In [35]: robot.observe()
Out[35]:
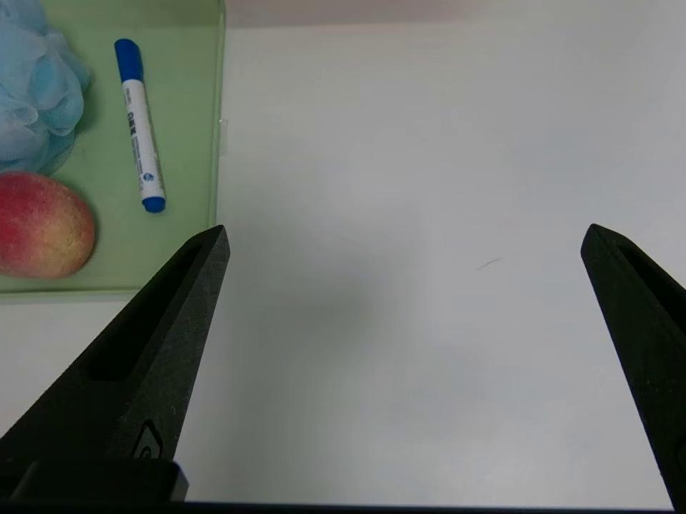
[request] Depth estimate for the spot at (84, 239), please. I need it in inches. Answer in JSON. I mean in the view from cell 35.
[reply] {"answer_in": 12.6}
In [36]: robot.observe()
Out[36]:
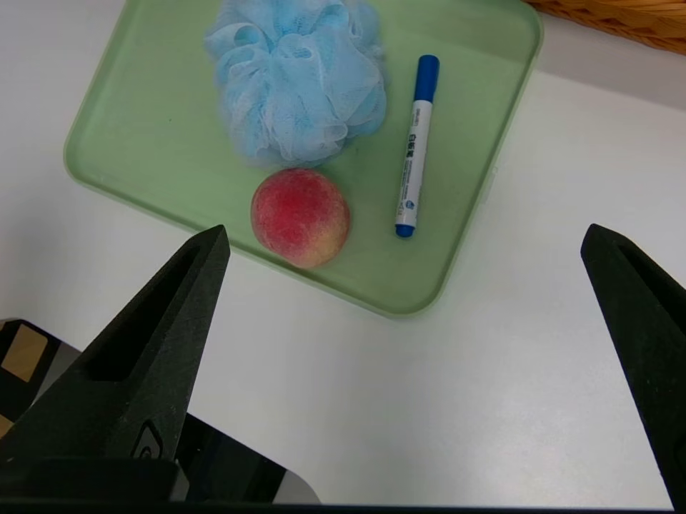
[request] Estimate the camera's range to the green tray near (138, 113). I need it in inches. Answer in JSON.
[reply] {"answer_in": 17.7}
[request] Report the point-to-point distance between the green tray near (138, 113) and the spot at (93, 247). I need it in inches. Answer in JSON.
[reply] {"answer_in": 5.3}
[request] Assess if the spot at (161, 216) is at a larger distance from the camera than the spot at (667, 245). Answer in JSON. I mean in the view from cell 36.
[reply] {"answer": true}
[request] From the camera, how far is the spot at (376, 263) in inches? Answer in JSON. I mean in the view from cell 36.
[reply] {"answer_in": 14.6}
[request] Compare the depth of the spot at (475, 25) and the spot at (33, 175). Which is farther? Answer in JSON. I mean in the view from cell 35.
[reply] {"answer": "spot at (475, 25)"}
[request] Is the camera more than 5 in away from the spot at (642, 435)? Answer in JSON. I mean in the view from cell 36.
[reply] {"answer": true}
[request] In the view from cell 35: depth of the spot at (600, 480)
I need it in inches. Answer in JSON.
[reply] {"answer_in": 11.3}
